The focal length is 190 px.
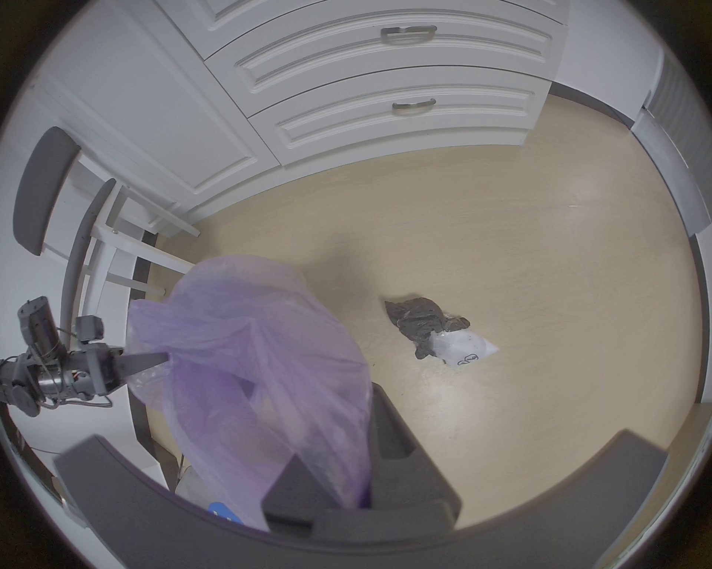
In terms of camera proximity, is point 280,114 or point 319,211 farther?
point 319,211

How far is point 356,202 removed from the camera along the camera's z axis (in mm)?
507

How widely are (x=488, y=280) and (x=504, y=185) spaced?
0.297 m

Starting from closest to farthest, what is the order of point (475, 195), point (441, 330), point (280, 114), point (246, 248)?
point (441, 330) < point (280, 114) < point (475, 195) < point (246, 248)

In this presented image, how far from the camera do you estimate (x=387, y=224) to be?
470 mm

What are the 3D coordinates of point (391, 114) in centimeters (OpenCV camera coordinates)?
(8.8, -42.7, 38.0)

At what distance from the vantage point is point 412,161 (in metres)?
0.500

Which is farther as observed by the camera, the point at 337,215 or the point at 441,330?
the point at 337,215

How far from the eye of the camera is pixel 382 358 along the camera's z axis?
397mm

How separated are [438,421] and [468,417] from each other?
0.066m

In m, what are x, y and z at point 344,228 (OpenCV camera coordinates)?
(-0.030, -0.149, 0.495)

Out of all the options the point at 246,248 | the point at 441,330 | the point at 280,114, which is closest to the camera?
the point at 441,330

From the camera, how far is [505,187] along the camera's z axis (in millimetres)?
417

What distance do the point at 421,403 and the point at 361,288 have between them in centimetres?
28.9

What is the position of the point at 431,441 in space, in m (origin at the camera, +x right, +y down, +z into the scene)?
(0.163, 0.335, 0.326)

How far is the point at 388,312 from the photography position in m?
0.358

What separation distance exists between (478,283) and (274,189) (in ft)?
2.240

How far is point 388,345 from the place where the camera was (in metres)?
0.400

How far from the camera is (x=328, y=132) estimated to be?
0.422 m

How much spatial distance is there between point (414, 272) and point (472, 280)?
0.134 m

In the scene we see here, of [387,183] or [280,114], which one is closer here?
[280,114]

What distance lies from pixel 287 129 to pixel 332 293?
440mm

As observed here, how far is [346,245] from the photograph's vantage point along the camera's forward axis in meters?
0.481
